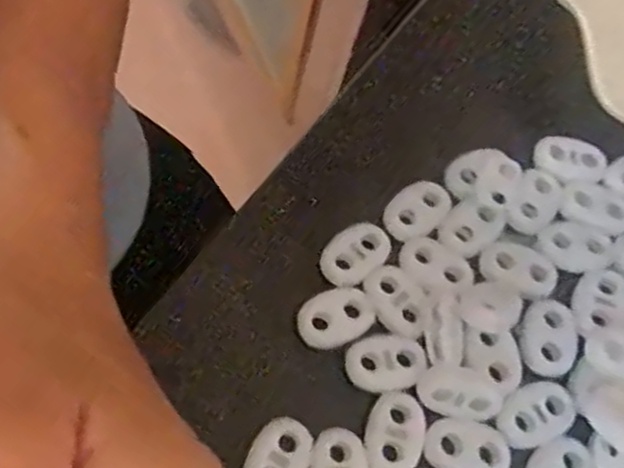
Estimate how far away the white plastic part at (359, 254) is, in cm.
21.1
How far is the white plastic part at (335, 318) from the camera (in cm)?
20.5
